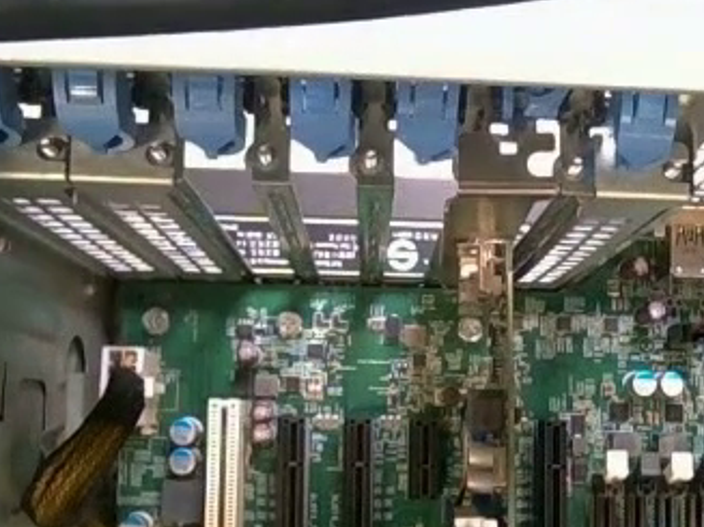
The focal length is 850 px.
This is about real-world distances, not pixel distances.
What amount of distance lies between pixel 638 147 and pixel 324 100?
6.0 cm

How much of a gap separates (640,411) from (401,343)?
0.082m

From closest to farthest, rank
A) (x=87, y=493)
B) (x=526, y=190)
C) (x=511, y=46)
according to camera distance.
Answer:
(x=511, y=46)
(x=526, y=190)
(x=87, y=493)

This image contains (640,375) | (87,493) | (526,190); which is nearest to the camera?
(526,190)

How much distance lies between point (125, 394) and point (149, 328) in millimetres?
61

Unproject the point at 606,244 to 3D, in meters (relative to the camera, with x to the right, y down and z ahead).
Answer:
(0.064, -0.005, 0.210)

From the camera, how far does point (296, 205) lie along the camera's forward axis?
190 millimetres

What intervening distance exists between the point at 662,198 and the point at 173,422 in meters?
0.168

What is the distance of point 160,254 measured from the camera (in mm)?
241

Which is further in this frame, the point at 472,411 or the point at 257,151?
the point at 472,411

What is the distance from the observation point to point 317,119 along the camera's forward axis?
15.9cm

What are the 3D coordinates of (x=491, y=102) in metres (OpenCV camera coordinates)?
(0.028, -0.031, 0.169)

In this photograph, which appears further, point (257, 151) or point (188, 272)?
point (188, 272)

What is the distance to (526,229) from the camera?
0.204 m

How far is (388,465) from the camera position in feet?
0.871

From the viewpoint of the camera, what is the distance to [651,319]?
10.68 inches

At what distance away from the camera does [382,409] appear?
0.270 meters

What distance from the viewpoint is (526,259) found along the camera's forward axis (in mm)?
234

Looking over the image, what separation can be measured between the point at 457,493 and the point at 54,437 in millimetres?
120

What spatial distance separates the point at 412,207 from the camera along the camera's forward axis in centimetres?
19.2

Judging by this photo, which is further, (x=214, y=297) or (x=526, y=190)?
(x=214, y=297)

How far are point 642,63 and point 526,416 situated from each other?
0.527 ft

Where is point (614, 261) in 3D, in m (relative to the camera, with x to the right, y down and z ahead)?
(0.088, -0.001, 0.278)
